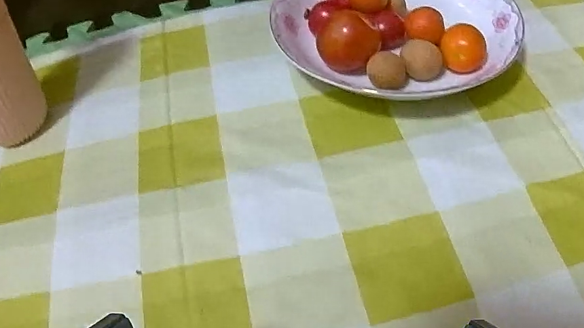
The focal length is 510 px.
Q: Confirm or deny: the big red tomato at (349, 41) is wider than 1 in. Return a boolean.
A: True
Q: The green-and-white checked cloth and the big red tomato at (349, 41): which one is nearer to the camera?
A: Closer: the green-and-white checked cloth
